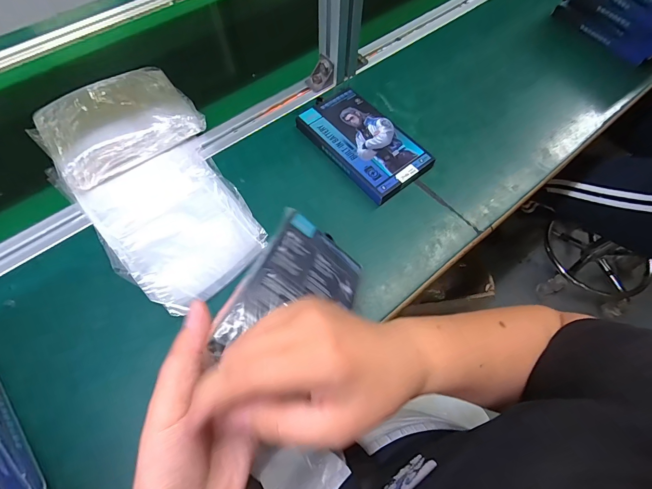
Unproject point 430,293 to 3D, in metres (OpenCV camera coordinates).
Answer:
(0.237, 0.112, 0.769)

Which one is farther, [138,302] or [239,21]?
[239,21]

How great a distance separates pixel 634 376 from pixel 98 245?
17.98 inches

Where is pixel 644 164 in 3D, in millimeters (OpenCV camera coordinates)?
(711, -179, 755)

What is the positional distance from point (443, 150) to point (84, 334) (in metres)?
0.466

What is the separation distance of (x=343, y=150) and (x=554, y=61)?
40.6cm

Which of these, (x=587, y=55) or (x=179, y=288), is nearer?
(x=179, y=288)

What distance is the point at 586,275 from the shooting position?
1128 mm

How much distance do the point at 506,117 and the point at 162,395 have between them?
1.730ft

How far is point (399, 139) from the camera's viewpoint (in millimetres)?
434

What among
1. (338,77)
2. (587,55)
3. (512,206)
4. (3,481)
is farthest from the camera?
(587,55)

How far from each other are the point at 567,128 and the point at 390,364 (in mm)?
482

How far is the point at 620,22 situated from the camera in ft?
1.708

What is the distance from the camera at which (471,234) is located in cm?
39.6

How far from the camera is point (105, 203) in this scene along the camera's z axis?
15.42 inches

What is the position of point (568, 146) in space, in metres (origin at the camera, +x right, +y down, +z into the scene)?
(0.330, -0.134, 0.461)

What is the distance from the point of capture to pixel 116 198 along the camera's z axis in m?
0.398

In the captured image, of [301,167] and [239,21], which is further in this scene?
[239,21]

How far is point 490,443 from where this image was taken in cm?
18.2

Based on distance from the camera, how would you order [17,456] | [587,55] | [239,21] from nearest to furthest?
[17,456] → [587,55] → [239,21]

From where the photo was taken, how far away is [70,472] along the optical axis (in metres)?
0.289

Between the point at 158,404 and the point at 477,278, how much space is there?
0.759 metres

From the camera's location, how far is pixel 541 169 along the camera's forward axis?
444 millimetres
